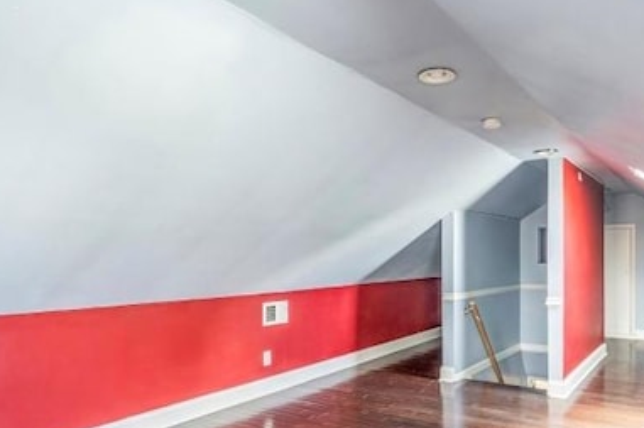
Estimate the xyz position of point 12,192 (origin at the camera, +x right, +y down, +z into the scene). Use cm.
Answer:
(-136, -9, 246)

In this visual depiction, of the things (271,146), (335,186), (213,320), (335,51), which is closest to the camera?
(335,51)

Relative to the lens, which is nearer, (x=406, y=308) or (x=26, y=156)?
(x=26, y=156)

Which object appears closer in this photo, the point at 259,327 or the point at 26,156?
the point at 26,156

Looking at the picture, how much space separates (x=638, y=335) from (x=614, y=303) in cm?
58

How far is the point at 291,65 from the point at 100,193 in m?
1.14

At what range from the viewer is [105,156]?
2531mm

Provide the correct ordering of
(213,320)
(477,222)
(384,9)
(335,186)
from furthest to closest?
1. (477,222)
2. (213,320)
3. (335,186)
4. (384,9)

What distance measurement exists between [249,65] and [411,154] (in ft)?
5.68

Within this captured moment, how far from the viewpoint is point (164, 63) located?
224 cm

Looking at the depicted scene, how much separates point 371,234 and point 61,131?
3065 millimetres

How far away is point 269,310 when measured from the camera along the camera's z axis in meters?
4.96

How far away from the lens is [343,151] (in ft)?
11.2

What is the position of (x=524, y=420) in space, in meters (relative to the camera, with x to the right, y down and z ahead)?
(1.60, 1.63, 3.86)

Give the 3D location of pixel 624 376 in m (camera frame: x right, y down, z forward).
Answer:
(3.25, 1.74, 5.18)

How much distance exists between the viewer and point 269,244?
4069mm

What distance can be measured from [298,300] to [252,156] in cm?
259

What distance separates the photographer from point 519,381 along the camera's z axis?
6.20 meters

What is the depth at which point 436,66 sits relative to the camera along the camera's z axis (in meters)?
2.64

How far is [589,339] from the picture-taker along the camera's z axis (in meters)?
5.62

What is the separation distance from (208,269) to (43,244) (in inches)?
50.8

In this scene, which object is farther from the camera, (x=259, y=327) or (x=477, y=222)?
(x=477, y=222)

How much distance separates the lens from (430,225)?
18.4 feet
